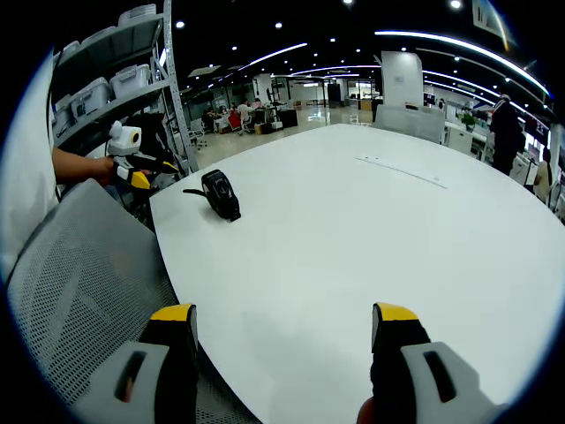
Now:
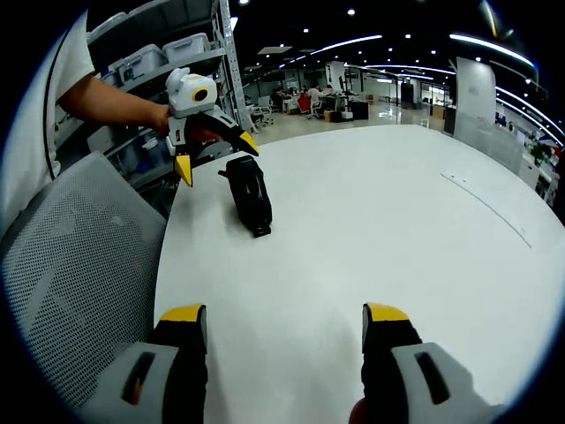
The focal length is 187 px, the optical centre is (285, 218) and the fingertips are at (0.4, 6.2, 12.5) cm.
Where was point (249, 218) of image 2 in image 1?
[225, 211]
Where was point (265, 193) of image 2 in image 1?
[232, 191]
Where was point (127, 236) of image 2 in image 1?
[129, 245]
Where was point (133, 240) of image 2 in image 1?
[135, 248]
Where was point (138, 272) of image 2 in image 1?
[146, 274]
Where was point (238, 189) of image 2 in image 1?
[216, 191]
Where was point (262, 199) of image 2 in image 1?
[231, 196]
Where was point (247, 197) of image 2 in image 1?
[222, 196]
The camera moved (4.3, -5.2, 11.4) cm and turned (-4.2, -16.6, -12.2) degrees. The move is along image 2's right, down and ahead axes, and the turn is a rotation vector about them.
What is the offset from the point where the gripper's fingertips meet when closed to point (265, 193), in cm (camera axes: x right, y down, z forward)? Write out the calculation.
In image 1: (232, 191)
Lens distortion: small
Without the rotation = (232, 191) rotated by (4.2, 16.6, 12.2) degrees = (295, 173)
Shift in x = 295 - 265 = 30 px
Pixels from centre = 295 - 285 = 10 px
Depth = (focal length * move right - pixels from centre * move ahead) / shift = (187 * 4.3 - 10 * 11.4) / 30 = (804.1 - 114) / 30 = 690.1 / 30 = 23.0 cm
Right of the camera = (x - centre x) * depth / focal length = (265 - 285) * 23.0 / 187 = -2.5 cm
Down from the camera = (y - centre y) * depth / focal length = (193 - 218) * 23.0 / 187 = -3.1 cm
Offset = (right, down, depth) - fingertips = (-2.5, -3.1, 23.0) - (0.4, 6.2, 12.5) = (-2.9, -9.3, 10.5) cm
If I closed now, would that point be between the fingertips? no
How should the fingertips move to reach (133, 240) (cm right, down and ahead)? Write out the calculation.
In image 1: (135, 248)
Lens distortion: noticeable, but triangulation still works here
Without the rotation = (135, 248) rotated by (4.2, 16.6, 12.2) degrees = (208, 209)
Shift in x = 208 - 133 = 75 px
Pixels from centre = 208 - 285 = -77 px
Depth = (focal length * move right - pixels from centre * move ahead) / shift = (187 * 4.3 - (-77) * 11.4) / 75 = (804.1 - (-877.8)) / 75 = 1681.9 / 75 = 22.4 cm
Right of the camera: about -24.3 cm
Down from the camera: about 3.6 cm
Offset = (right, down, depth) - fingertips = (-24.3, 3.6, 22.4) - (0.4, 6.2, 12.5) = (-24.7, -2.6, 9.9) cm
If I closed now, would that point be between the fingertips? no
